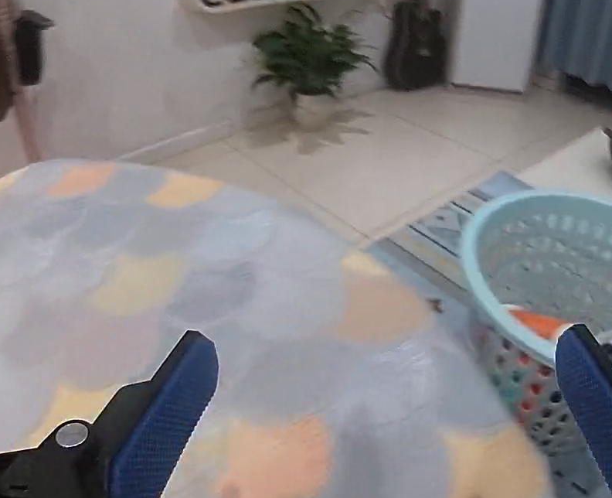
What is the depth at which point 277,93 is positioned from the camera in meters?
2.093

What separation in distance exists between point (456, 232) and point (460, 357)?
654 millimetres

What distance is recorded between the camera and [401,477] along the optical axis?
18.0 centimetres

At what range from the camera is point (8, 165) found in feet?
4.850

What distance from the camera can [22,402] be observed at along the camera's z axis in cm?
20.2

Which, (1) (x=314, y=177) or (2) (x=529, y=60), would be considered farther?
(2) (x=529, y=60)

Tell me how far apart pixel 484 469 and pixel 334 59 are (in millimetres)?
1884

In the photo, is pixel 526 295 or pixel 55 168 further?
pixel 526 295

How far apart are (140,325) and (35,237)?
0.123m

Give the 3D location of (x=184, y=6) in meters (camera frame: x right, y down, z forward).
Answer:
(-0.501, -0.903, 1.618)

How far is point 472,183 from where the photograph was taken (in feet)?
5.681

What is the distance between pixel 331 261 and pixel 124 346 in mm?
128

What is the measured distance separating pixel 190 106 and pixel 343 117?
727 millimetres

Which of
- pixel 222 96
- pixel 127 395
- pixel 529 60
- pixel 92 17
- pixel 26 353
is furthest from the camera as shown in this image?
pixel 529 60

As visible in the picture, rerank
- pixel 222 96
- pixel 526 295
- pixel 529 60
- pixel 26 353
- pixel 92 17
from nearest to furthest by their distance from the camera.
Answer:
pixel 26 353 < pixel 526 295 < pixel 92 17 < pixel 222 96 < pixel 529 60

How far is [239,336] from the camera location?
9.44 inches

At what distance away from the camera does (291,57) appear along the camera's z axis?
1.848m

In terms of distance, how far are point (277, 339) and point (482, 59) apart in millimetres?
2579

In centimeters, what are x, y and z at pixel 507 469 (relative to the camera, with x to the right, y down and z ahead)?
(8.2, 9.8, 17.7)

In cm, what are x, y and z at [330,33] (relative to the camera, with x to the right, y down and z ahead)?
(8.2, -91.7, 189.5)

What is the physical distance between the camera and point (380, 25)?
7.458 ft

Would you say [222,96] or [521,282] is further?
[222,96]

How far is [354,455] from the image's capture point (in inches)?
7.47
